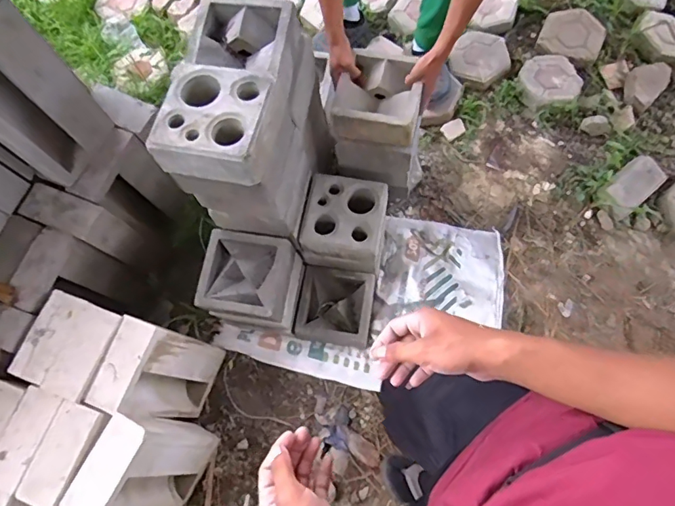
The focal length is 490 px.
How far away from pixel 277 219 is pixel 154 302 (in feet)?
1.864

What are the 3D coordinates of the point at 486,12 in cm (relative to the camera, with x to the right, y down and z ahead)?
(50.8, -82.0, 164.8)

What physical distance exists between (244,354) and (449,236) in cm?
71.3

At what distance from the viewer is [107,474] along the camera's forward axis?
0.987 metres

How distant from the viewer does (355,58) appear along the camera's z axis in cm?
118.8

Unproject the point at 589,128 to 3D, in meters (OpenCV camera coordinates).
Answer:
(0.797, -0.395, 1.522)

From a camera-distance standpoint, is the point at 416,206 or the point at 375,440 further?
the point at 416,206

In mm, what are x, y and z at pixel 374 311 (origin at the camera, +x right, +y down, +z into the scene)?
(110, 175, 1444)

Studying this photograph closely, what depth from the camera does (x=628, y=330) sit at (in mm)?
1413

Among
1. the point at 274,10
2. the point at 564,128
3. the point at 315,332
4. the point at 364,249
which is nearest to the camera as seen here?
the point at 274,10

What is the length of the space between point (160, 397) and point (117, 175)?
1.941ft

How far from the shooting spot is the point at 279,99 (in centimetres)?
95.9

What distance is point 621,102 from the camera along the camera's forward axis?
1.560m

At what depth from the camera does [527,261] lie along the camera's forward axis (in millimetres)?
1448

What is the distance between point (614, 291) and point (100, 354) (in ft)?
4.561

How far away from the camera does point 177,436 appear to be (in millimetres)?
1177

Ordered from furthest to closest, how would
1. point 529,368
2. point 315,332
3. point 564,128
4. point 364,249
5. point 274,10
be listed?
point 564,128 > point 315,332 > point 364,249 > point 274,10 > point 529,368

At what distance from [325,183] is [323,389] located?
0.589 metres

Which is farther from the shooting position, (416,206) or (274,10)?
(416,206)

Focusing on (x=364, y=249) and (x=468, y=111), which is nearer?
(x=364, y=249)

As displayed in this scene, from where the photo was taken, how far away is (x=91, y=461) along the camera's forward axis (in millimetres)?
1004

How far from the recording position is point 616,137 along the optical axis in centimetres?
152.7

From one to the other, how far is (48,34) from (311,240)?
52.84 inches
